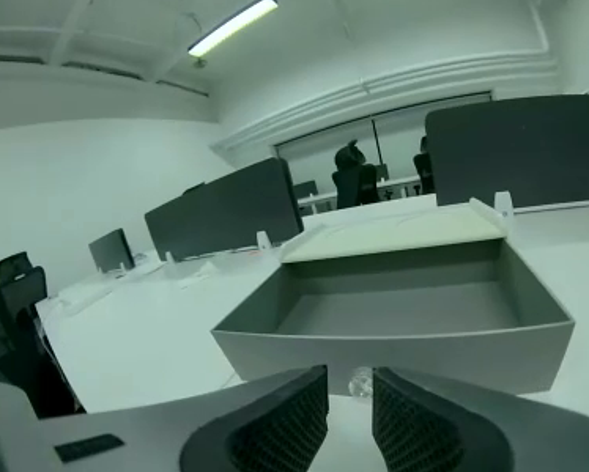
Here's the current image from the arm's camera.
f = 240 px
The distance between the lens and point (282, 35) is 3.1 m.
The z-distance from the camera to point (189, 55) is 3.2 m.
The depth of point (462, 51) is 2.2 m.
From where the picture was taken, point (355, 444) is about 0.1 m away.
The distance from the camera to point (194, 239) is 0.9 m.
